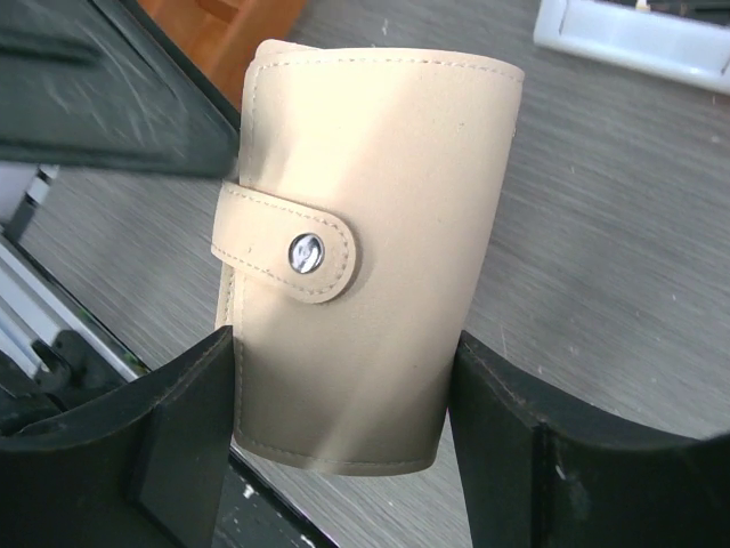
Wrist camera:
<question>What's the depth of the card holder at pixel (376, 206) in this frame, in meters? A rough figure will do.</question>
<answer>It's roughly 0.12 meters from the lens.</answer>
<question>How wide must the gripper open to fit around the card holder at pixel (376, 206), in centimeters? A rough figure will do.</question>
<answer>Something like 7 centimeters.</answer>
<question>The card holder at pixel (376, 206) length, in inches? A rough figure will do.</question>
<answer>4 inches end to end.</answer>
